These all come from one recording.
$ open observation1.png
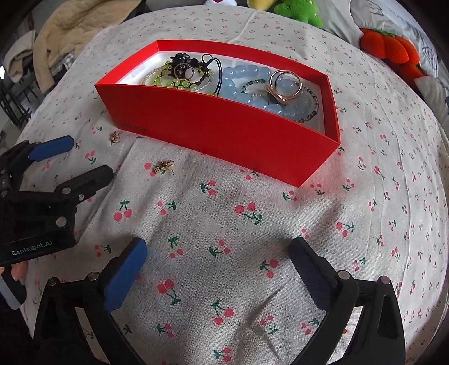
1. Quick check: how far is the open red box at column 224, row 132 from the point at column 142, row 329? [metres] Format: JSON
{"result_m": 0.14}
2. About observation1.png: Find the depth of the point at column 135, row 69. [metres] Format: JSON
{"result_m": 0.12}
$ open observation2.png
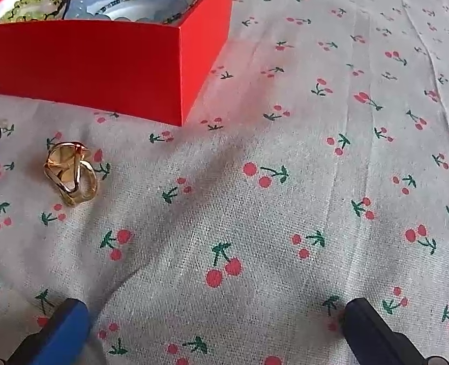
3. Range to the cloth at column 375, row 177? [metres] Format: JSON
{"result_m": 0.13}
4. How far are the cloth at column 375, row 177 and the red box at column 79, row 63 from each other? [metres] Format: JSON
{"result_m": 0.15}
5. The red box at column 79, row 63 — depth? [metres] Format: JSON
{"result_m": 0.13}
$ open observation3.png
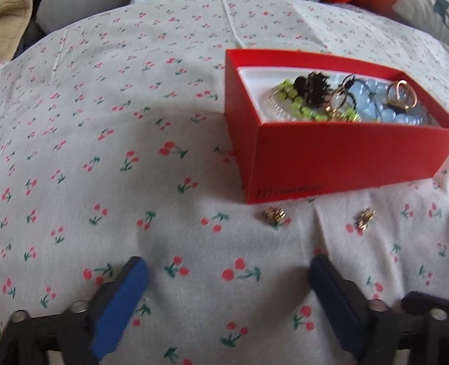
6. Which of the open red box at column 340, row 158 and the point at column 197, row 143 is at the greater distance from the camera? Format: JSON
{"result": "point at column 197, row 143"}
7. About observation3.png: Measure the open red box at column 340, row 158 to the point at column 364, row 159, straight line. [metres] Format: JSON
{"result_m": 0.02}
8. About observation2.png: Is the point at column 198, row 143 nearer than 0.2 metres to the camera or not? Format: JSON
{"result": true}
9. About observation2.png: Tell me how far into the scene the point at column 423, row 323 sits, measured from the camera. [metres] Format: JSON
{"result_m": 0.10}
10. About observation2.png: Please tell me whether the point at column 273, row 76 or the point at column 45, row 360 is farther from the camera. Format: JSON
{"result": "point at column 273, row 76"}
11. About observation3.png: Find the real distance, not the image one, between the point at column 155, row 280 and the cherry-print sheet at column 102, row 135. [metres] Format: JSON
{"result_m": 0.13}
